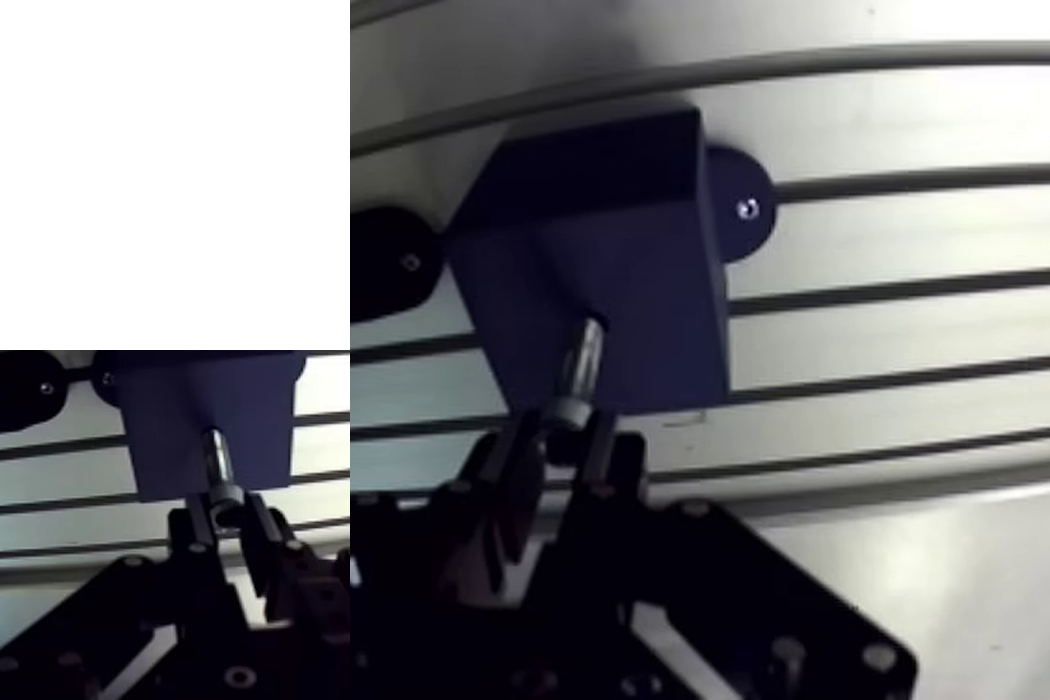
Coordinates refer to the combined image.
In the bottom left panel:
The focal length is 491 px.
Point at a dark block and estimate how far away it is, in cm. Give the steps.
Location: (192, 374)
Edge pixels: (115, 405), (294, 386)
Size in pixels = sqrt((294 - 115)^2 + (405 - 386)^2) = 180 px
Actual size: about 7.5 cm
Distance = focal length * actual size / size in pixels = 491 * 7.5 / 180 = 20.5 cm
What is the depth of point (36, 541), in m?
0.367
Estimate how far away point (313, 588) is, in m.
0.108
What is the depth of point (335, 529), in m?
0.358
